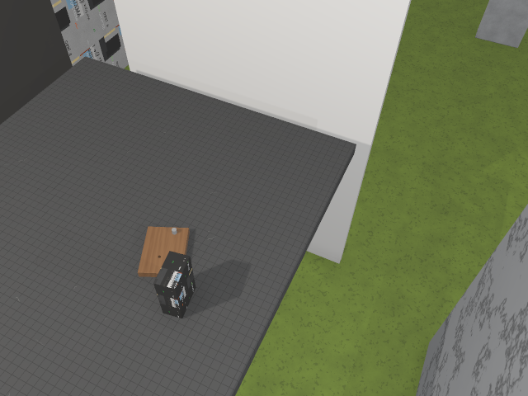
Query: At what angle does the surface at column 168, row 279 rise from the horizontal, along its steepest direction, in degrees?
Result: 0
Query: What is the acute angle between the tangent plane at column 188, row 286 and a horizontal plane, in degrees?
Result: 90
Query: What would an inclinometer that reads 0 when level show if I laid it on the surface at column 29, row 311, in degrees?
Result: 0
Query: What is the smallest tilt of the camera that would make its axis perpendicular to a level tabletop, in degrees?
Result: 40
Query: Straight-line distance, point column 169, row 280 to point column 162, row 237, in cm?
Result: 14.6
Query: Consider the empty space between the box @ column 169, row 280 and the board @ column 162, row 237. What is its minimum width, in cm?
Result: 0.8
